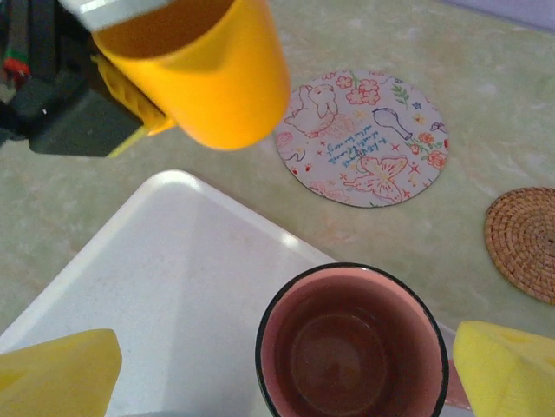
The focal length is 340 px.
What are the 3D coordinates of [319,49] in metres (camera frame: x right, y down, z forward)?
(0.050, -0.200, 0.422)

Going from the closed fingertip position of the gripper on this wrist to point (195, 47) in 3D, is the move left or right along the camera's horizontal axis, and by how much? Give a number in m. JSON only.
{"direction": "left", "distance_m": 0.036}

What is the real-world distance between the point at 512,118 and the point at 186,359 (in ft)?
1.28

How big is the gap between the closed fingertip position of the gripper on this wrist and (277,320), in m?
0.09

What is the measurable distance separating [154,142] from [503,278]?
1.207ft

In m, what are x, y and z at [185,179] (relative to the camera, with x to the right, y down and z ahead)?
(-0.097, -0.030, 0.344)

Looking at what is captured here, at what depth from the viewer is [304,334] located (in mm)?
264

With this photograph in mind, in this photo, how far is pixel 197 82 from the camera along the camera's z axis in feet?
0.50

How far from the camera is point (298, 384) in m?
0.25

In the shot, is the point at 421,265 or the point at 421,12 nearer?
the point at 421,265

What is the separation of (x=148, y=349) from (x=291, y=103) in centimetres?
28.6

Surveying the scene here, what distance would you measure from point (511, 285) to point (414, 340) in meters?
0.15

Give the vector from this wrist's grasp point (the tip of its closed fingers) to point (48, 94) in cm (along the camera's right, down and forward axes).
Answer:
(-9.2, -8.1, 3.8)

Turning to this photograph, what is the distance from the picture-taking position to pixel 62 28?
145mm

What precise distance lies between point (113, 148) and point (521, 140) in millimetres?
366

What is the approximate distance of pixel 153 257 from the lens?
314 millimetres

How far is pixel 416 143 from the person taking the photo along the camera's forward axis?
34.2 centimetres

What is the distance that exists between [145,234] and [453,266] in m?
0.28

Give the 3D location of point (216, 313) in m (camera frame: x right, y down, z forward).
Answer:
(-0.054, 0.088, 0.286)

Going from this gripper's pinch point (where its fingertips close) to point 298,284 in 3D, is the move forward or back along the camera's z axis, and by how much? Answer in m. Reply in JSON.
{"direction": "forward", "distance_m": 0.081}

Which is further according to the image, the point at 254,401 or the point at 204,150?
the point at 204,150

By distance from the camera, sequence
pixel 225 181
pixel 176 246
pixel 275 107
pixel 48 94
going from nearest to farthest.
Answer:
pixel 48 94 < pixel 275 107 < pixel 176 246 < pixel 225 181

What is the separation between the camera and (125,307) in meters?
0.30

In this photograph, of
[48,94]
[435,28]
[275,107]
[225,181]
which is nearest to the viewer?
[48,94]

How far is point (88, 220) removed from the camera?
344mm

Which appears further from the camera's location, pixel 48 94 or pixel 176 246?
pixel 176 246

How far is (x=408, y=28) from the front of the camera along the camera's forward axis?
16.63 inches
